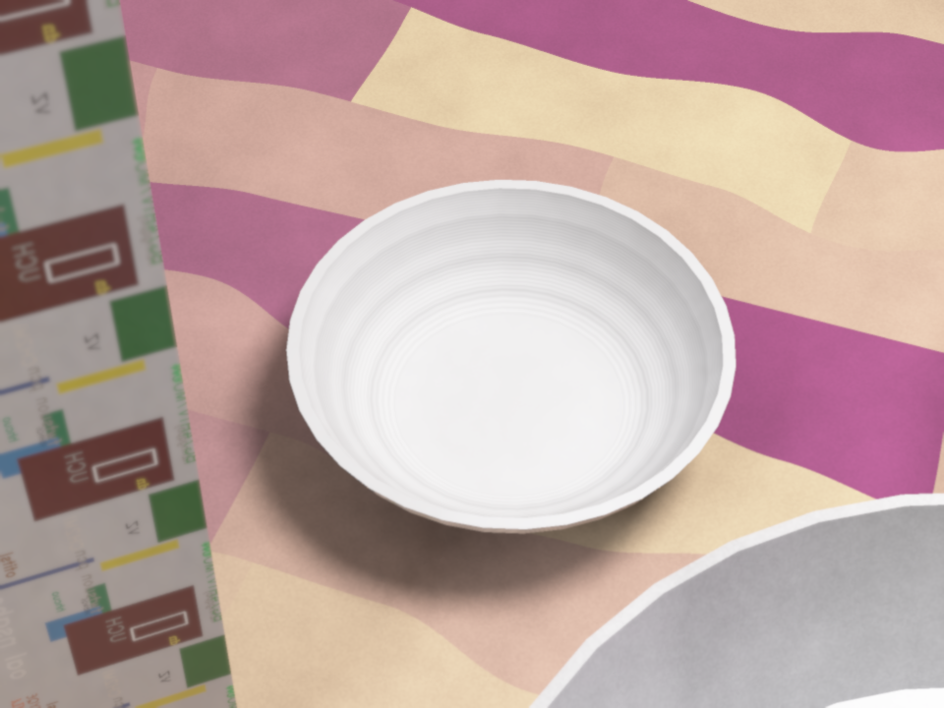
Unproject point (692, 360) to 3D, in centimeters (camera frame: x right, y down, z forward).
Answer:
(5.6, 0.2, 53.0)

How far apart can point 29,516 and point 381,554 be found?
152 mm

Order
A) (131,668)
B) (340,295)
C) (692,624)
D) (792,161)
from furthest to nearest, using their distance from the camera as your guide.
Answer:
(792,161), (340,295), (692,624), (131,668)

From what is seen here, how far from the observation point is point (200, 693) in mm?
440

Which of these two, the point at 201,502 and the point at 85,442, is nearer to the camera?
the point at 85,442

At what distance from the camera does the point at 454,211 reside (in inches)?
21.76

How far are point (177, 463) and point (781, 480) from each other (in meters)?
0.200

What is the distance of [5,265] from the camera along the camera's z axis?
1.063 feet

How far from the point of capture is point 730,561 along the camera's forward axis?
18.11 inches

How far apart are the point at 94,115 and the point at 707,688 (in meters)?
0.222

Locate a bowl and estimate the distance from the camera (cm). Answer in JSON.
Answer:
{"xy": [510, 355], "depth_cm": 54.7}

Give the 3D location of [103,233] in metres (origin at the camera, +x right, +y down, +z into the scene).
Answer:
(-0.058, -0.019, 0.327)

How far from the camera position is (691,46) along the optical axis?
2.059ft

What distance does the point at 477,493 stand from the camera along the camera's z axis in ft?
1.703

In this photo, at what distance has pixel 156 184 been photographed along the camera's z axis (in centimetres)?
59.1

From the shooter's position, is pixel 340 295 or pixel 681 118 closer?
pixel 340 295

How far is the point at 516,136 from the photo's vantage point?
0.603 m

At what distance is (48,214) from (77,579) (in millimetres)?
99
